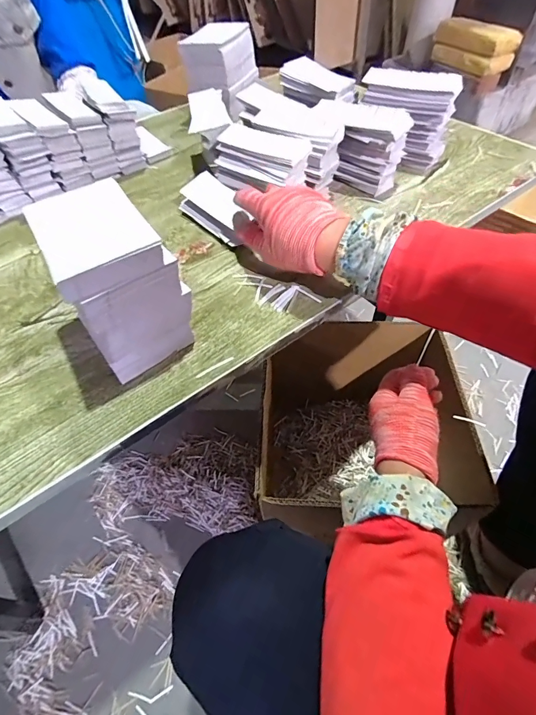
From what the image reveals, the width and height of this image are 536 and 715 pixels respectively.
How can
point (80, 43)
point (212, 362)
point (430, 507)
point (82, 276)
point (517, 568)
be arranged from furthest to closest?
point (80, 43) → point (517, 568) → point (212, 362) → point (430, 507) → point (82, 276)

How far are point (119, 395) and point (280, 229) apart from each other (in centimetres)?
21.6

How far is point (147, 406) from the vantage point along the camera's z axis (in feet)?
1.084

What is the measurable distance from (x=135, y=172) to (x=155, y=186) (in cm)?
5.8

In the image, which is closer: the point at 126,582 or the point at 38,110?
the point at 38,110

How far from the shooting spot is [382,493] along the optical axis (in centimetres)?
30.7

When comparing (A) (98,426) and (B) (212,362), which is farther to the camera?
(B) (212,362)

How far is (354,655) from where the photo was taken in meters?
0.272

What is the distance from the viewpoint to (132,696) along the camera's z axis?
1.918 feet

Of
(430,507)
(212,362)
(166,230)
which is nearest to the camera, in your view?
(430,507)

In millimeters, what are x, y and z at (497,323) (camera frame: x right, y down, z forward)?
(191, -28, 306)

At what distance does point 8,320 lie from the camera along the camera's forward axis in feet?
1.316

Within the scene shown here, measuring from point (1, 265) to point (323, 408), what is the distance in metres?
0.609

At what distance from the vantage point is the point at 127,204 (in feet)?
1.049

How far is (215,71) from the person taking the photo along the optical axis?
0.610 meters

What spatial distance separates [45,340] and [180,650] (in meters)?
0.325

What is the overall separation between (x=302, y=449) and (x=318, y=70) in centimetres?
64.0

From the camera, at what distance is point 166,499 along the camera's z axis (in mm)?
753

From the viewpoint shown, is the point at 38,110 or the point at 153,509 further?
the point at 153,509

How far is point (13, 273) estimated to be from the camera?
44.8 cm

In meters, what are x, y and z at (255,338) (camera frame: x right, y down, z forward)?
(-0.012, -0.019, 0.369)

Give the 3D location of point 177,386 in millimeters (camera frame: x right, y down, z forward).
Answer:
(-84, 26, 340)

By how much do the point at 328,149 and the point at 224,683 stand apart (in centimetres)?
57.5
